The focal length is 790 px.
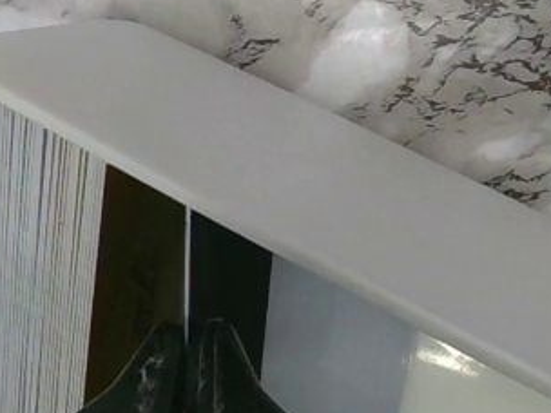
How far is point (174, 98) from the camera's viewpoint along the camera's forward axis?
147mm

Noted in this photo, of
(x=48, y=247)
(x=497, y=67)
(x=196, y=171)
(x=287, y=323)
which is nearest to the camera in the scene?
(x=196, y=171)

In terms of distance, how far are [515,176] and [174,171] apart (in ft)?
0.304

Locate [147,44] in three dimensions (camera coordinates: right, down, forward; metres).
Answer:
(-0.029, -0.036, 0.175)

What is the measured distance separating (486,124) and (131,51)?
7.9cm

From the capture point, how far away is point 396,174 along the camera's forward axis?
160mm

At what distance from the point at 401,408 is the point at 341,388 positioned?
0.053 ft

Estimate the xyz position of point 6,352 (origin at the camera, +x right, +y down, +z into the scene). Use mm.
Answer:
(-57, 31, 161)

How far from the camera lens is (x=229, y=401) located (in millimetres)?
101

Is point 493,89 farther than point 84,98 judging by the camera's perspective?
Yes

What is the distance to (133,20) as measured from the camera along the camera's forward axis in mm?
193

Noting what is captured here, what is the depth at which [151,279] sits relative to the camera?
16.6 cm

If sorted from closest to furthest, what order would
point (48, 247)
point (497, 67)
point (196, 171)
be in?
point (196, 171), point (48, 247), point (497, 67)

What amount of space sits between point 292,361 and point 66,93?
0.098 meters

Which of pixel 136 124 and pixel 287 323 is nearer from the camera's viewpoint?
pixel 136 124

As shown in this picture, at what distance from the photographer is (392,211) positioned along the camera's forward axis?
139 millimetres

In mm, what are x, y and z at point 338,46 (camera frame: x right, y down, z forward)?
(14, -36, 181)

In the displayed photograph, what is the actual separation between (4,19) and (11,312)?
0.086 meters

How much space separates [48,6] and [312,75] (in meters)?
0.071

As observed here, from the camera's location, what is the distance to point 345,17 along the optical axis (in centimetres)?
17.9

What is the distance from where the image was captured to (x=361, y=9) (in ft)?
0.582

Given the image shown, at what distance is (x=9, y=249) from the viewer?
0.500 ft

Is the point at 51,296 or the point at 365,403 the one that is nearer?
the point at 51,296
